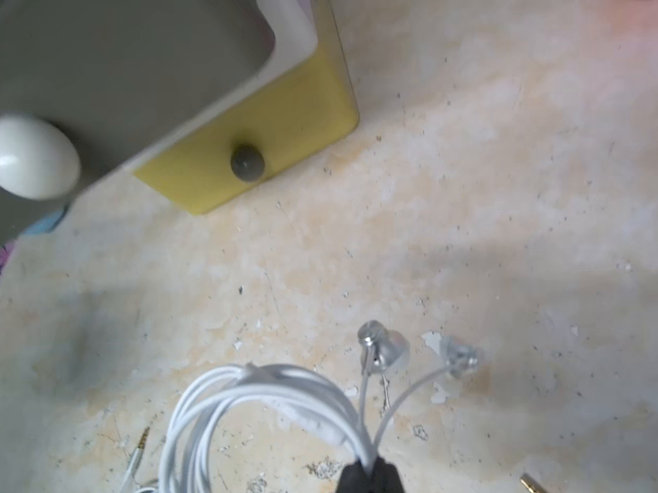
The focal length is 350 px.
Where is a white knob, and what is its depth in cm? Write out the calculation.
Location: (28, 157)
Opposite edges: (10, 192), (45, 122)
Span in pixels = sqrt((45 - 10)**2 + (192 - 122)**2) = 78 px
Physical span ~ 2.9 cm
Depth = focal length * physical span / span in pixels = 350 * 2.9 / 78 = 13.0 cm
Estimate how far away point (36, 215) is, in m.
0.179
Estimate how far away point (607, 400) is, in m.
0.179
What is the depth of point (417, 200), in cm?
26.6
